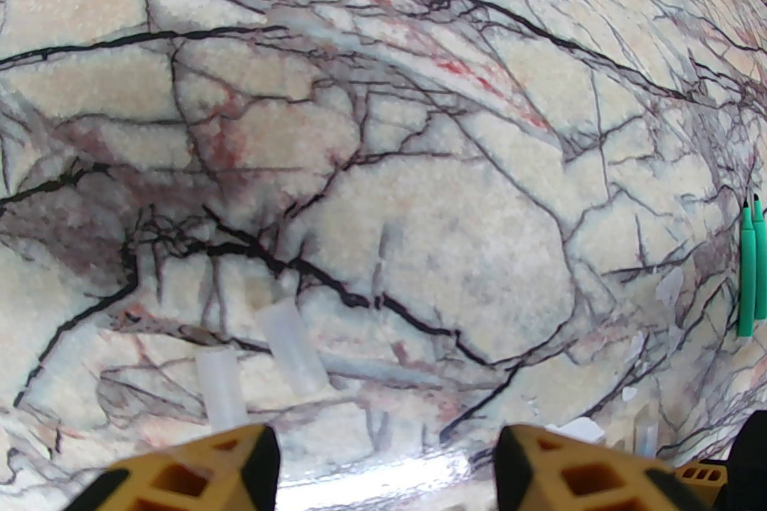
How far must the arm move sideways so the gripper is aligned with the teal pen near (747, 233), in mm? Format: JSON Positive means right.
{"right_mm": 319}

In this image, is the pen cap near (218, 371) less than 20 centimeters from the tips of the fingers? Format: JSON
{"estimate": true}

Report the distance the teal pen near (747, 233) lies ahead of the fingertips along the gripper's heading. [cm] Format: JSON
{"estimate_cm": 17.4}

